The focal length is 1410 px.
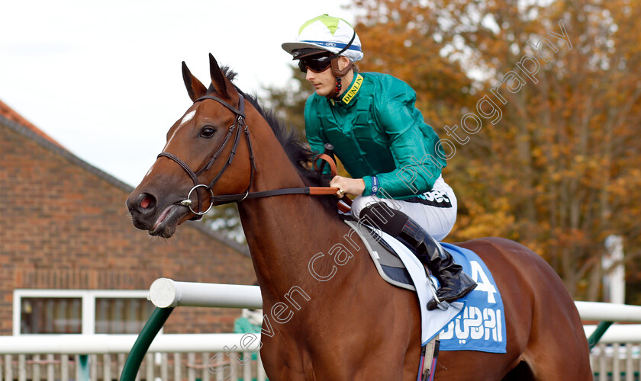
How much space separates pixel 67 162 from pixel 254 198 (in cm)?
1832

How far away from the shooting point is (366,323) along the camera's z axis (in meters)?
6.43

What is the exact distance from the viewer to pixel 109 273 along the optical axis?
24172mm

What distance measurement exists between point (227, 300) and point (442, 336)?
43.0 inches

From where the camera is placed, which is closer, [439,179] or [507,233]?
[439,179]

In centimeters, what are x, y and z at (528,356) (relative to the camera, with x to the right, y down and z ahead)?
(123, 98, 833)

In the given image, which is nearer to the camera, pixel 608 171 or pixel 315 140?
pixel 315 140

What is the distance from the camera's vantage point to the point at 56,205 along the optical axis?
24.3 meters

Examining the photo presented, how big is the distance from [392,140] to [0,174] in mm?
17785

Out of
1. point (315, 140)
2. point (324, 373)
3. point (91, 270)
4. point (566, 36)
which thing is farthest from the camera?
point (566, 36)

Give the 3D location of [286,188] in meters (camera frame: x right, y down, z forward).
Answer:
(-0.16, -0.01, 6.66)

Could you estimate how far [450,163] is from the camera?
3259cm

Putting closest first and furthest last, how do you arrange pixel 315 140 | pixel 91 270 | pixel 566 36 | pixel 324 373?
pixel 324 373, pixel 315 140, pixel 91 270, pixel 566 36

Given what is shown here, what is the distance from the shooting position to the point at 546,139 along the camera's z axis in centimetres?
3108

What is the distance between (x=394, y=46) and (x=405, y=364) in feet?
88.7

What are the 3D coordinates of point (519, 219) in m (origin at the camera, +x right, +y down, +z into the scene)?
(4.64, 0.67, 33.00)

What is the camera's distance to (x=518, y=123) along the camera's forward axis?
1286 inches

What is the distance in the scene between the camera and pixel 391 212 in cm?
725

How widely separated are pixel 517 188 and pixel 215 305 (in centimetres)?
2480

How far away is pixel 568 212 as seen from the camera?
32.4 metres

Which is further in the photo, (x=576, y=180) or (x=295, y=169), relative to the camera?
(x=576, y=180)

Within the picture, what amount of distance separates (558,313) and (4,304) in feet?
54.5

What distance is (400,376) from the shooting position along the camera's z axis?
6492 mm
